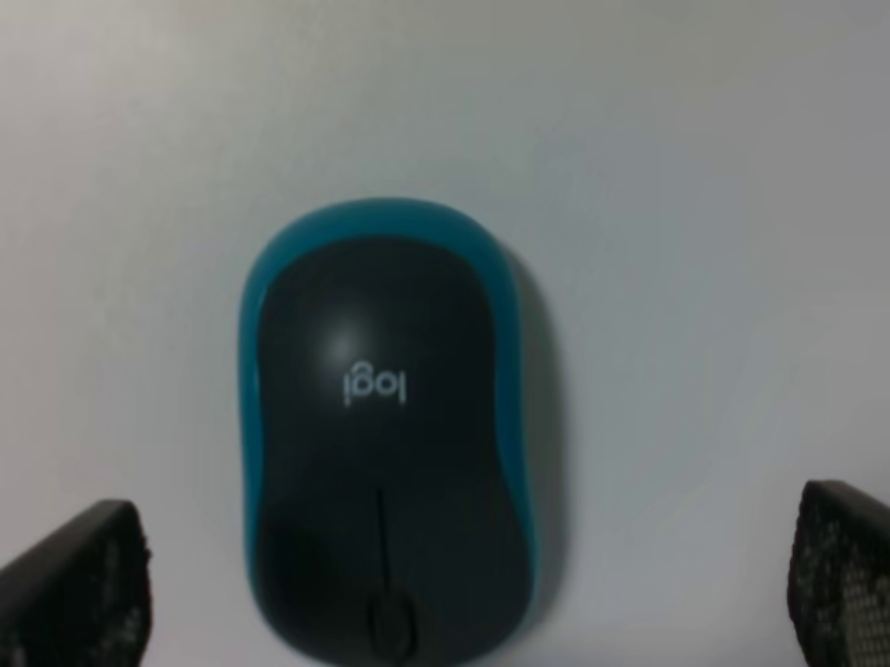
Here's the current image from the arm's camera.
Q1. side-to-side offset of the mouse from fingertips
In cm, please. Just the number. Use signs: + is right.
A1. -1.2

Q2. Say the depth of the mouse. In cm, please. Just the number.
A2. 14.1

